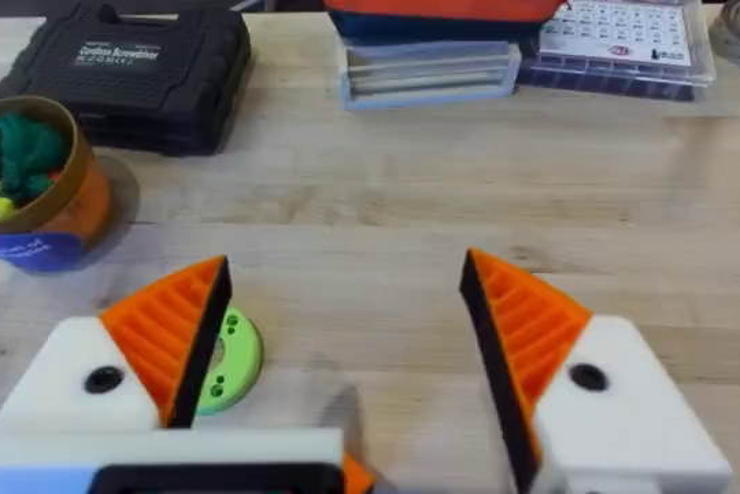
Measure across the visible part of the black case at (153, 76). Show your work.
Actual size ≈ 23.0 cm
Opposite edges: (18, 57), (238, 88)
Apparent size = √((238 - 18)² + (88 - 57)²) = 222 px
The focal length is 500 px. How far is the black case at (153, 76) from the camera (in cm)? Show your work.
Distance = focal length · actual size / apparent size = 500 · 23.0 / 222 = 51.8 cm
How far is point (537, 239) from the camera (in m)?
0.457
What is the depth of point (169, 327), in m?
0.145
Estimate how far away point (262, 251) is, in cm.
46.8
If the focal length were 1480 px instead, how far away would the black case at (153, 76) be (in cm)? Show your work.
Distance = focal length · actual size / apparent size = 1480 · 23.0 / 222 = 153.3 cm
